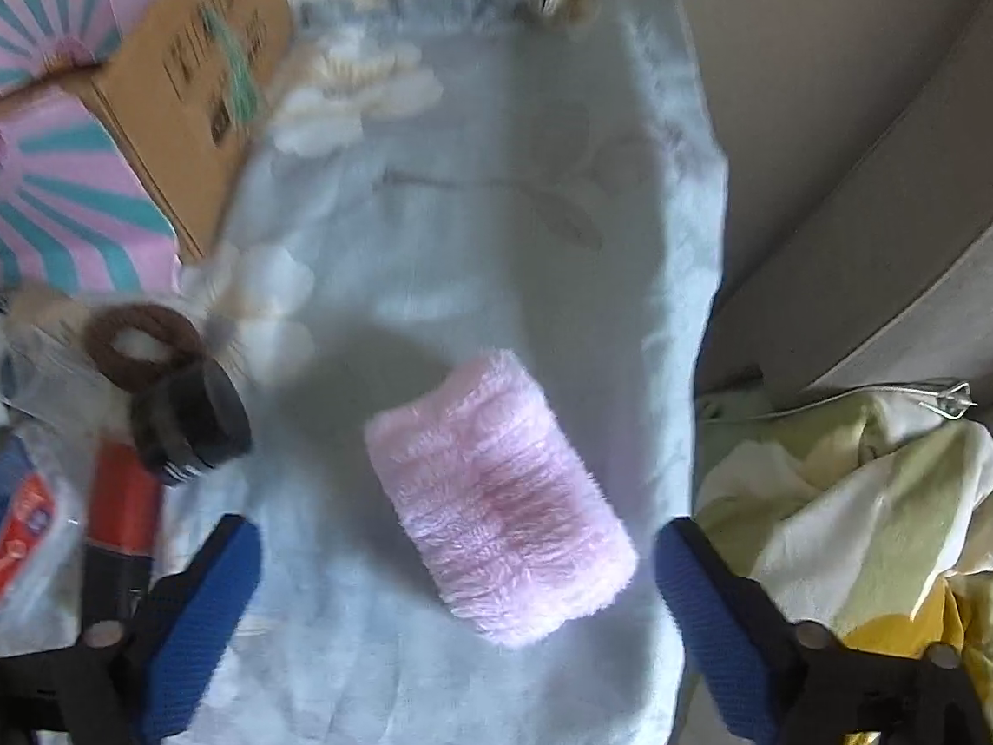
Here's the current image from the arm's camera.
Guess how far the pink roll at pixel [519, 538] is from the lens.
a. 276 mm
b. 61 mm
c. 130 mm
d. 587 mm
c. 130 mm
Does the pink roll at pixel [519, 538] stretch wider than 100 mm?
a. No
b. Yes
a. No
